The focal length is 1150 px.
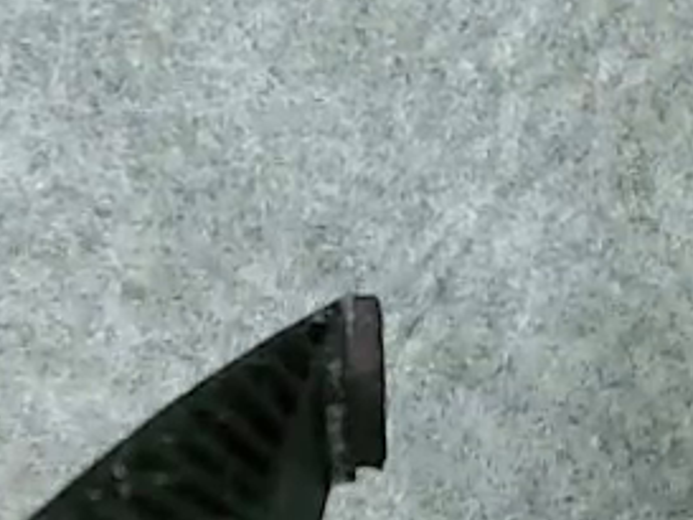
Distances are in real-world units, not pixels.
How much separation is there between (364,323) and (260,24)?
9.4cm

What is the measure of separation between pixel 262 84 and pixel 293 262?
32 millimetres

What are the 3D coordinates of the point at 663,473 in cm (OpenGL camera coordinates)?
(5.6, -3.7, -20.4)

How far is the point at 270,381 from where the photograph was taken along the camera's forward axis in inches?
4.64

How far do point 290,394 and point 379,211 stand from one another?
91 millimetres

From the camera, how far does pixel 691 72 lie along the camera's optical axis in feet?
0.659

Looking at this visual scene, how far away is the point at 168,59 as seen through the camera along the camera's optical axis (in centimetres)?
20.4

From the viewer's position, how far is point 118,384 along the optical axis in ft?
0.678

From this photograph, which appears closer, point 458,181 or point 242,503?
point 242,503

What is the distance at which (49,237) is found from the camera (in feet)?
0.676

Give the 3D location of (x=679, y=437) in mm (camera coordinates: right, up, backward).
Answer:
(58, -31, -204)

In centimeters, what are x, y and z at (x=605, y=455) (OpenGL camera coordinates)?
(4.5, -3.4, -20.4)

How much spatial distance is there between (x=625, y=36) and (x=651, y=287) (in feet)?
0.148

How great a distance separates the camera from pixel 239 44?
203 mm

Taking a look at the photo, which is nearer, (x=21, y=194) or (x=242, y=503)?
(x=242, y=503)

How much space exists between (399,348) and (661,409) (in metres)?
0.047

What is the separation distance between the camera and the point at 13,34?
205 mm

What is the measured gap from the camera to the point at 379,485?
20.5 centimetres

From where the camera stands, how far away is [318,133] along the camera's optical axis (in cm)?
20.3

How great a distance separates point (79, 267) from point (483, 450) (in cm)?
7.7
